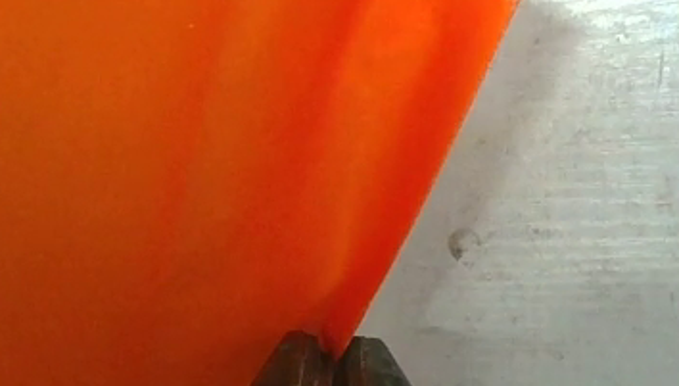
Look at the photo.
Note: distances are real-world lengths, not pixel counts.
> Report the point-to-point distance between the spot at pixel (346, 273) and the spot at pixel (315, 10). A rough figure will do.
0.05 m
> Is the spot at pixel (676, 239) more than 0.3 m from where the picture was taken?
No
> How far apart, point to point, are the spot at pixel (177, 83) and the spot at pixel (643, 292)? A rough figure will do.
0.09 m
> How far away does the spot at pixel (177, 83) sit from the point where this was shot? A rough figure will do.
0.16 m
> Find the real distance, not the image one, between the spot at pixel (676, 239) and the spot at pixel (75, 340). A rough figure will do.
0.11 m
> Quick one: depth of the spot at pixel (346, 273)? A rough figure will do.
0.15 m
